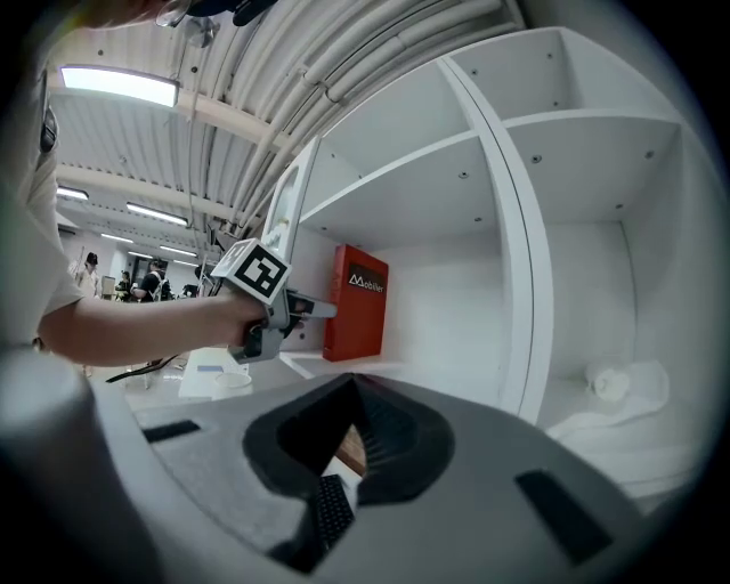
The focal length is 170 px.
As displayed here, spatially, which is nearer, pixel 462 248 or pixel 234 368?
pixel 462 248

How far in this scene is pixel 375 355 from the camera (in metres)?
0.43

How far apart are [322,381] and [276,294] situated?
14.6cm

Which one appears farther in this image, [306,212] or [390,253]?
[390,253]

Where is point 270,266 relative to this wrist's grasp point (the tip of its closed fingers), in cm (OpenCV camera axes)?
(-10.9, -8.5, 9.6)

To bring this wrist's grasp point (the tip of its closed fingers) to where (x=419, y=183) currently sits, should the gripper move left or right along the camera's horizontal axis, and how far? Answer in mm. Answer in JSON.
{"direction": "right", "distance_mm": 93}

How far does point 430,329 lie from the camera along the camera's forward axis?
1.226 ft

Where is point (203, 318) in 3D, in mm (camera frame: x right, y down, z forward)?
(-188, 32, 160)

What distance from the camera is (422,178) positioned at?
220 mm

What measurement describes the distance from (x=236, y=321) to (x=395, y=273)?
0.38 metres

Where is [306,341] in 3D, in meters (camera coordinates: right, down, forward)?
(-0.137, 0.122, 0.397)

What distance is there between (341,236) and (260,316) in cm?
30.7

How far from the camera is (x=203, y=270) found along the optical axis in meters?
2.09

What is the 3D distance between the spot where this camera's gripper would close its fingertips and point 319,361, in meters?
0.25

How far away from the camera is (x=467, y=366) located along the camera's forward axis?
30.6 centimetres

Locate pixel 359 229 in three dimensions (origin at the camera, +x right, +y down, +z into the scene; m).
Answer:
(-0.007, -0.149, 0.403)

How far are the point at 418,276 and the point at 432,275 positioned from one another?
1.50 inches

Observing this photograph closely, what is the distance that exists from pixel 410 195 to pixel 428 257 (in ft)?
0.60

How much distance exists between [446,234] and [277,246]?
1.433 feet

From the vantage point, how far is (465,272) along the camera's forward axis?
34.0cm

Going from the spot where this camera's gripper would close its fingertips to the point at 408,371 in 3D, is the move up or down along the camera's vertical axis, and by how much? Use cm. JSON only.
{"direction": "down", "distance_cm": 10.7}

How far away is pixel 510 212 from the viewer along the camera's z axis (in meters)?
0.11

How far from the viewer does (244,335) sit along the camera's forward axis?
7.93 inches

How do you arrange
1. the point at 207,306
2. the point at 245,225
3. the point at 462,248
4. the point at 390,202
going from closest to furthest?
the point at 207,306
the point at 390,202
the point at 462,248
the point at 245,225

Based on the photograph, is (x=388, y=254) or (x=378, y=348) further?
(x=388, y=254)

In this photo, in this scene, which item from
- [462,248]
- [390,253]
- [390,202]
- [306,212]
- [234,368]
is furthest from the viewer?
[234,368]

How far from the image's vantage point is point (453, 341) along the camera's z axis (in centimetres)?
33.5
